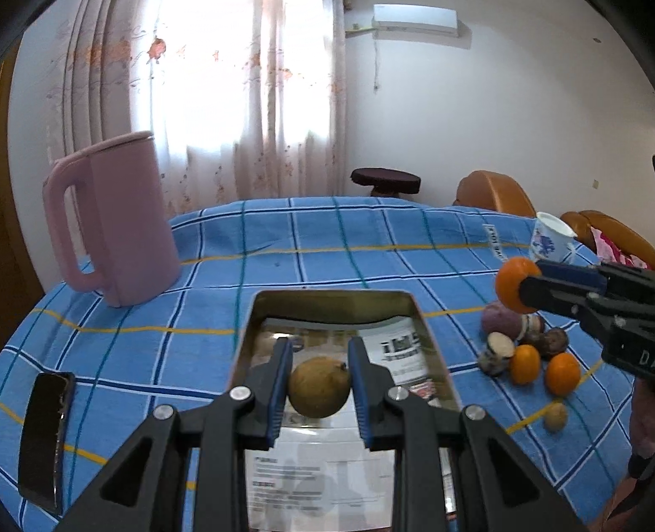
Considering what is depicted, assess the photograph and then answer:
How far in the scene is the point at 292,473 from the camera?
0.126 meters

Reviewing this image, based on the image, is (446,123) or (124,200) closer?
(124,200)

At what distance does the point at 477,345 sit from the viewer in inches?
9.05

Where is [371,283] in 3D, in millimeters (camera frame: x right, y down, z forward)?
(56, 23, 324)

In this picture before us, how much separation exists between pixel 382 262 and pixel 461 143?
7.739 ft

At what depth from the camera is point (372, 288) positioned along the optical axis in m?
0.316

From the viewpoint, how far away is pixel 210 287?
30.5 centimetres

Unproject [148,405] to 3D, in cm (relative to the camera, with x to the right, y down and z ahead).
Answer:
(-14.8, 11.4, 15.1)

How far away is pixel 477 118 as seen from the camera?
1839mm

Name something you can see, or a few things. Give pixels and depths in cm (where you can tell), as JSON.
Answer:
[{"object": "rectangular metal tray", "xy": [420, 325], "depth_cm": 20.9}, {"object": "phone", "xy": [47, 434]}, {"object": "table", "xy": [285, 254], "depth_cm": 37.4}, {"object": "stool", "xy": [386, 182], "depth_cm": 195.4}, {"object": "curtained window", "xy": [243, 89]}, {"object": "lidded jug", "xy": [116, 220], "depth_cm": 22.2}]

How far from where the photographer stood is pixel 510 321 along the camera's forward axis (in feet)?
0.681

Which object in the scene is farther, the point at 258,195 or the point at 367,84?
the point at 367,84

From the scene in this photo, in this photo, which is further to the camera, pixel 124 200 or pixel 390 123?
pixel 390 123

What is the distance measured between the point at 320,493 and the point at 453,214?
47.1 centimetres

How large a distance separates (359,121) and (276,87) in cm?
125.2

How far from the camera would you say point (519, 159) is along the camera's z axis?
6.016 ft

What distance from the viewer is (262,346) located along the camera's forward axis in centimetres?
22.5

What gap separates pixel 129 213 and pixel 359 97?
8.363ft
